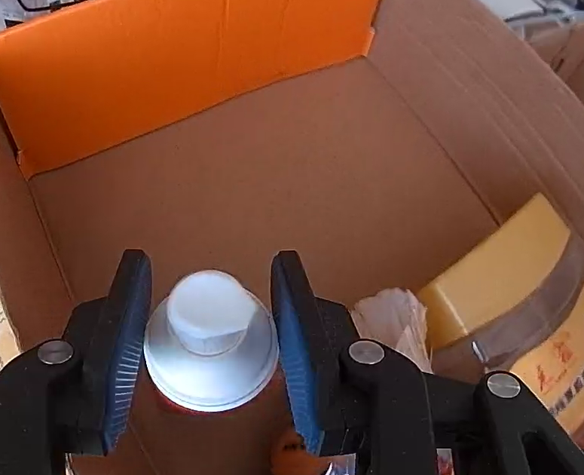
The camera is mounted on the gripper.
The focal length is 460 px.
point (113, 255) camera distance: 21.2 cm
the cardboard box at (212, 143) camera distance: 24.9 cm
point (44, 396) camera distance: 6.6 cm
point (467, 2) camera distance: 22.6 cm
